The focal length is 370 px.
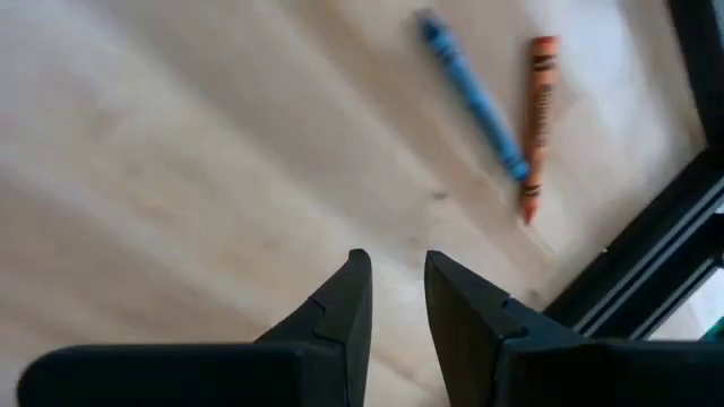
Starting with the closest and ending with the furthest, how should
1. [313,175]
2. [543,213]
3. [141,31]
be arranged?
1. [141,31]
2. [313,175]
3. [543,213]

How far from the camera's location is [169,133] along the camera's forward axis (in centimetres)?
12.7

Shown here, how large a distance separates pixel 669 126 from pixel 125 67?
269 millimetres

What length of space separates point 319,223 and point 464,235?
0.253ft

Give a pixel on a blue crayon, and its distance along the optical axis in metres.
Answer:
(474,95), 0.155 metres

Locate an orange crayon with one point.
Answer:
(537, 107)

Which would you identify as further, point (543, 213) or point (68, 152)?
point (543, 213)

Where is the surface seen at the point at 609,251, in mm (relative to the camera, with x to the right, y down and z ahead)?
(152, 31, 230)

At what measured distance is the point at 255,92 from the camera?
13.1 centimetres

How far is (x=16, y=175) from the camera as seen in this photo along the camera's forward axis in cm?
11.7

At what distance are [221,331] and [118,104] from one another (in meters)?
0.10

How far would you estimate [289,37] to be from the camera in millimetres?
129

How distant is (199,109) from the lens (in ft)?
0.42

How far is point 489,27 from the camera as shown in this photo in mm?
152

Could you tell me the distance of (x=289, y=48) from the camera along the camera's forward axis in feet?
0.43

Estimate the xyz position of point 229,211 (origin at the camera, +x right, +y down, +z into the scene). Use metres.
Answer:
(-0.055, 0.003, 0.144)

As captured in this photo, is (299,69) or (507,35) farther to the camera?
(507,35)

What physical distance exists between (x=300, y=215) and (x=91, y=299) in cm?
8.5

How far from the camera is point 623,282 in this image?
8.69 inches
